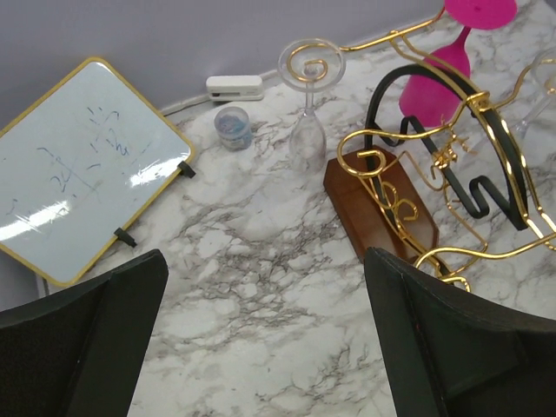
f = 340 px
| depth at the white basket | White basket not found. |
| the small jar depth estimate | 570 mm. |
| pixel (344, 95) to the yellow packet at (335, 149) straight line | Can't see any yellow packet. |
